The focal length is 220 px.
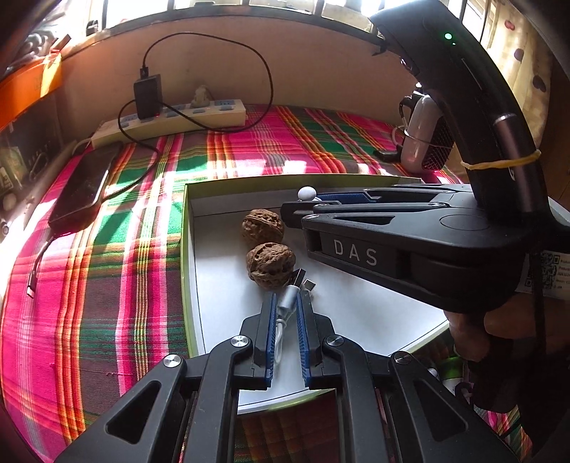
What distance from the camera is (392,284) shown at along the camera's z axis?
6.1cm

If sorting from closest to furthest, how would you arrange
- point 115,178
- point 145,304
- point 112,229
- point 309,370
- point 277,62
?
point 309,370, point 145,304, point 112,229, point 115,178, point 277,62

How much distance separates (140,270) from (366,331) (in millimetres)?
165

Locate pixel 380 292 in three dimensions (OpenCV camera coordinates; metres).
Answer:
(0.073, 0.038, 0.154)

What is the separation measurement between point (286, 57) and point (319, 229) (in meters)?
0.418

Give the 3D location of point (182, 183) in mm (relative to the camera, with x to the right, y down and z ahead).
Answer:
(-101, -58, 195)

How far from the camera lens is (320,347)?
0.243 feet

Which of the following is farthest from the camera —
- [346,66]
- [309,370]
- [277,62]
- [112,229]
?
[346,66]

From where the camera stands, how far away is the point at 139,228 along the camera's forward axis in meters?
0.156

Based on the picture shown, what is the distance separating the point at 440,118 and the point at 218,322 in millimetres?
350

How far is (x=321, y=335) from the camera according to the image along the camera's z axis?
8.2 centimetres

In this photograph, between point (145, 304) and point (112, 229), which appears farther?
point (112, 229)

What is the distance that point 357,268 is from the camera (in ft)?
0.238

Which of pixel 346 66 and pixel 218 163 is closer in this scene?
pixel 218 163

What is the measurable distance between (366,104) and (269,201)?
0.441 meters

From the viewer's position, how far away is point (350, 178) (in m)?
0.185

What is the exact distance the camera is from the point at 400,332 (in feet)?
0.439

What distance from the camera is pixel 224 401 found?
47mm

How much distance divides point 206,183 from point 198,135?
0.561 feet

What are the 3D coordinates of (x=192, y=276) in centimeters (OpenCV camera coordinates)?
(-5.8, 2.2, 12.8)

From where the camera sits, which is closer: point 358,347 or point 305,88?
point 358,347

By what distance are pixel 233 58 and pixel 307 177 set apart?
32.9 cm

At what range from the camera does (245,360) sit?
71 millimetres
